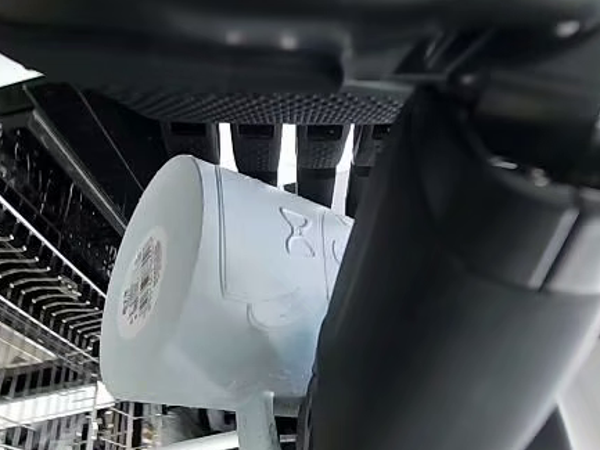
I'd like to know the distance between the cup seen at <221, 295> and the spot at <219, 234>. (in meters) Straight line: 0.014 meters.
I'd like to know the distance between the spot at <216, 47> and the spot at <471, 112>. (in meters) Straight line: 0.030 meters.
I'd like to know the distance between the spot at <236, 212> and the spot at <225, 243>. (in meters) Straight line: 0.010 meters.
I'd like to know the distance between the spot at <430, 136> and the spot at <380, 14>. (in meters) Straight line: 0.014 meters.
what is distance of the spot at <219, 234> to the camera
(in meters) It's about 0.094 meters away.
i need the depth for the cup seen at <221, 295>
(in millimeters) Approximately 90 millimeters.
